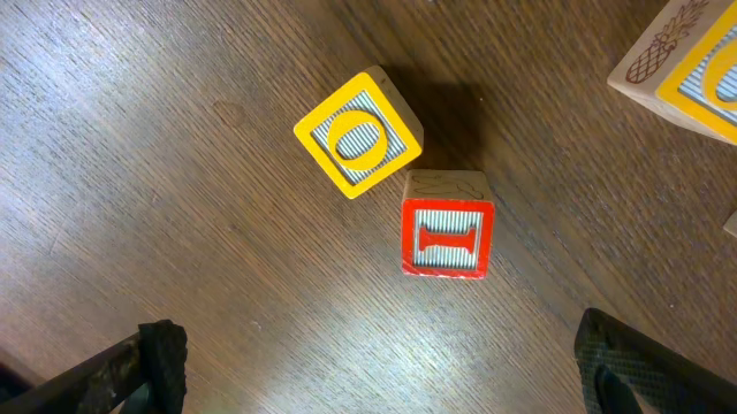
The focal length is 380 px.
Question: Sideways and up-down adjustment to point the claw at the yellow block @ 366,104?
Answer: Right: 0 cm / up: 5 cm.

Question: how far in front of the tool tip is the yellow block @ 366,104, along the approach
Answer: 4 cm.

